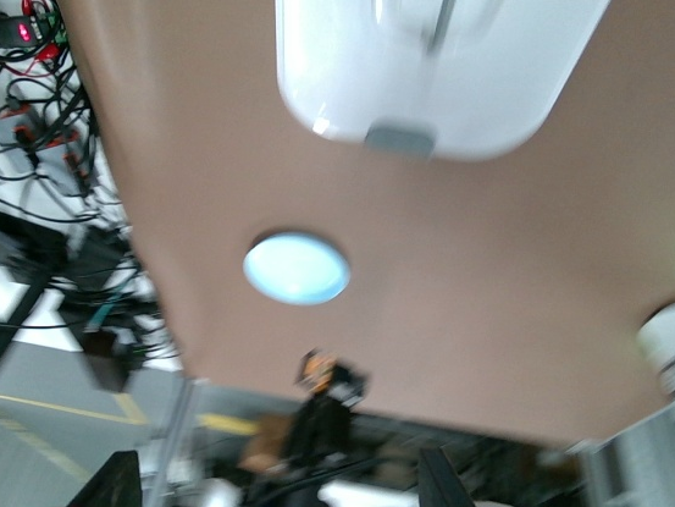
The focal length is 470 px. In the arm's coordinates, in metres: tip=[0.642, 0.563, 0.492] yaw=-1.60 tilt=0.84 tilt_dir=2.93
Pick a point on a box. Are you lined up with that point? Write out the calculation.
Box: pixel (442, 64)
Going straight down, the gripper lands at: (376, 16)
Gap right in the picture: about 0.056 m
Gap up in the picture: about -0.033 m
Picture right, in the arm's axes = (cos(yaw), sin(yaw)) = (cos(-1.60), sin(-1.60)) = (-0.029, -1.000)
Picture up, in the arm's axes = (-sin(yaw), cos(yaw)) = (1.000, -0.029)
Move = gap right * picture right + gap up * picture up = 0.056 * (-0.029, -1.000) + (-0.033) * (1.000, -0.029) = (-0.035, -0.055) m
Goal = tip + move = (0.642, 0.563) + (-0.035, -0.055) = (0.607, 0.508) m
Distance to move = sqrt((-0.035)^2 + (-0.055)^2) = 0.065 m
Lined up (within 0.02 m)? 0.065 >= 0.02, so no
